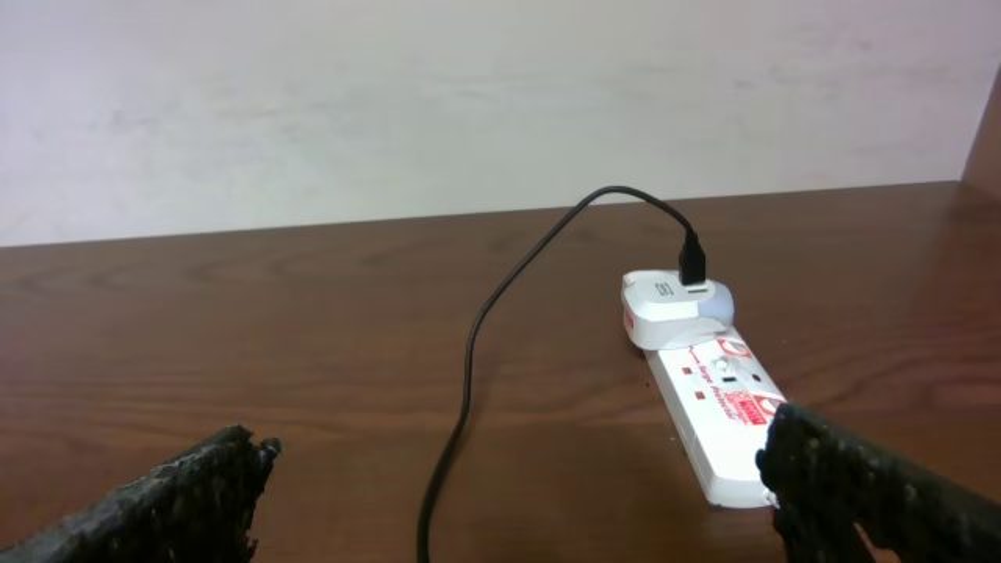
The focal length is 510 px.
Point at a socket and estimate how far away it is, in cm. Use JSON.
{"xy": [712, 396], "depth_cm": 30.5}
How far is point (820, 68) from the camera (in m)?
0.55
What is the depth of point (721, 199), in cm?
61.9
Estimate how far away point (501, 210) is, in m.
0.63
